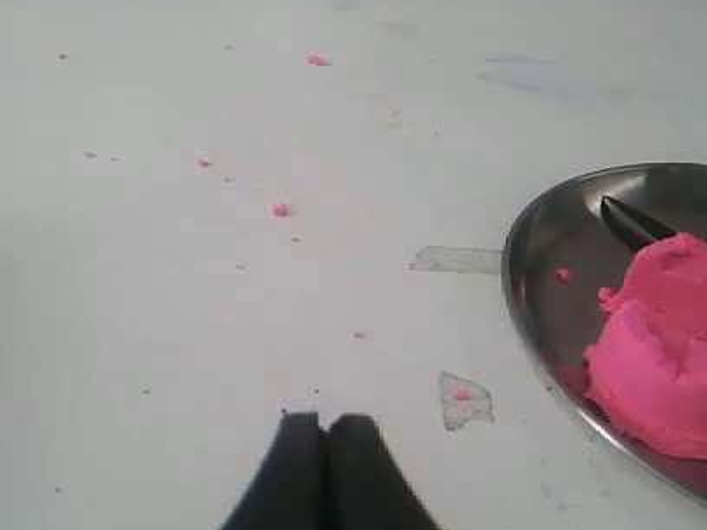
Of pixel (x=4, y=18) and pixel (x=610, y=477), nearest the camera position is pixel (x=610, y=477).
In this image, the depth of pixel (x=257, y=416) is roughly thirteen inches.
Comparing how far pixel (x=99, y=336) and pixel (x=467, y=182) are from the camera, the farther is pixel (x=467, y=182).
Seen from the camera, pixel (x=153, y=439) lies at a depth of twelve inches.
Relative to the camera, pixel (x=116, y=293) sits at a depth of fifteen inches.
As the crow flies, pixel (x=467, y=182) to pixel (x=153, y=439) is nine inches.
